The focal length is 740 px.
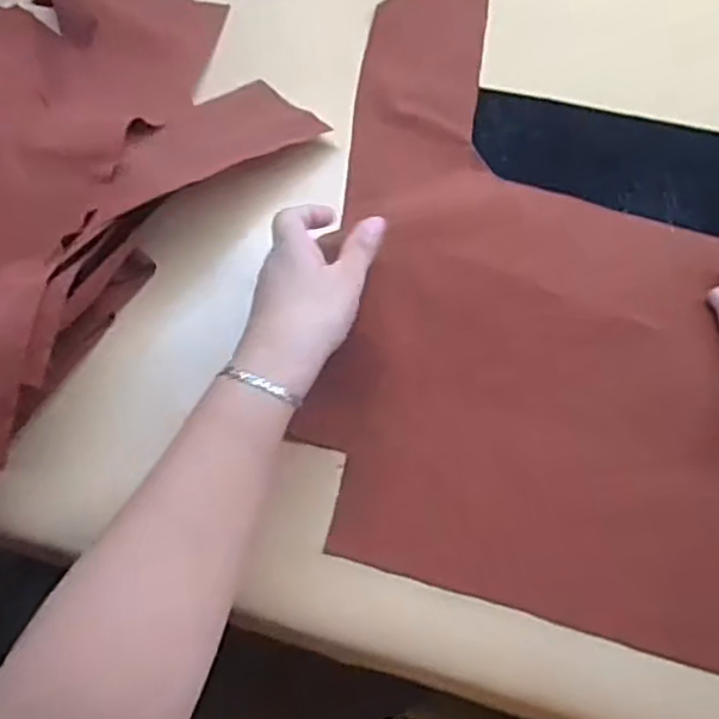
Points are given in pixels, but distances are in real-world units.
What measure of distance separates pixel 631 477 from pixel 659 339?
0.089 meters

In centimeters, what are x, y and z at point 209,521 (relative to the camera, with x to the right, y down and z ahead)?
(-7.2, 7.6, 36.4)

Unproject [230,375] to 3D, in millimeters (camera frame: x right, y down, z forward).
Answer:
(-66, 7, 381)

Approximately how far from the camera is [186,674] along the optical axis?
13.67 inches

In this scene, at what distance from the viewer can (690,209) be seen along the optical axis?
0.518 meters

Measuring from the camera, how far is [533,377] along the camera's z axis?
0.480 m

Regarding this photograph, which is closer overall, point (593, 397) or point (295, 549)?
point (295, 549)

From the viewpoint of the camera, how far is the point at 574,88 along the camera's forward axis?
2.754 feet

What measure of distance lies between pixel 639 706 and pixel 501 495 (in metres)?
0.124

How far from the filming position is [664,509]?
17.96 inches

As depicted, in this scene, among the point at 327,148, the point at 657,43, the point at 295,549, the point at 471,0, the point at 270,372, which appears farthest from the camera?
the point at 657,43

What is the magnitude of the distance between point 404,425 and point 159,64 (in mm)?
350

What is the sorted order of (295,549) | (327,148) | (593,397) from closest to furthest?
(295,549) < (593,397) < (327,148)

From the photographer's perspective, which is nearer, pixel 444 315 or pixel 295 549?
pixel 295 549

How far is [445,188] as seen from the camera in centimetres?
53.1

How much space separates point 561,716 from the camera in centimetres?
41.5

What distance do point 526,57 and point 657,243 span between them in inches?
16.16

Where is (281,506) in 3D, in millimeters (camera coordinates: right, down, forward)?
(-45, 82, 434)

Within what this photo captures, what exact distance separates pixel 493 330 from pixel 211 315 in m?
0.185

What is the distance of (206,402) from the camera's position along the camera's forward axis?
14.74 inches

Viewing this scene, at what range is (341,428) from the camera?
0.463 m

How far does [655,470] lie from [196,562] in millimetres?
277

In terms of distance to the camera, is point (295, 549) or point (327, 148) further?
point (327, 148)
